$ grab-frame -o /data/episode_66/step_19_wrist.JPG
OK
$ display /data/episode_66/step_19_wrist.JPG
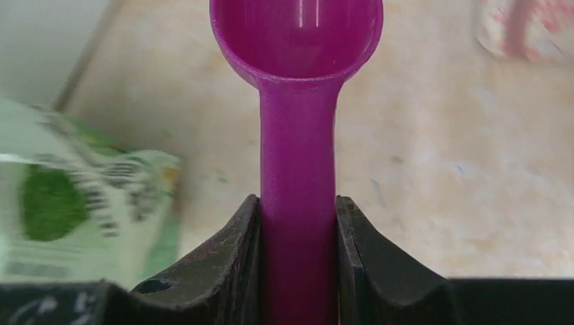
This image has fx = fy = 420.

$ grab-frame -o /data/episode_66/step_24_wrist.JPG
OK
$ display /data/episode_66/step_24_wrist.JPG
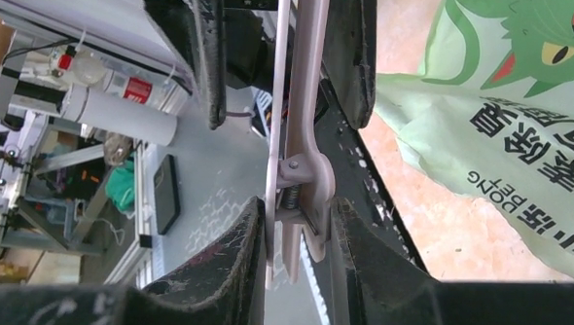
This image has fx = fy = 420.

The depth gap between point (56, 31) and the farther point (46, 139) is 2333 millimetres.
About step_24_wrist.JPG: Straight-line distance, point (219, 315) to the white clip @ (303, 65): 89 millimetres.
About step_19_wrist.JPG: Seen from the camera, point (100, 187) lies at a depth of 279 millimetres.
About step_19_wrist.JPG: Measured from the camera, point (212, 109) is 417 millimetres away.
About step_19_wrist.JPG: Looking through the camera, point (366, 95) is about 353 millimetres away.
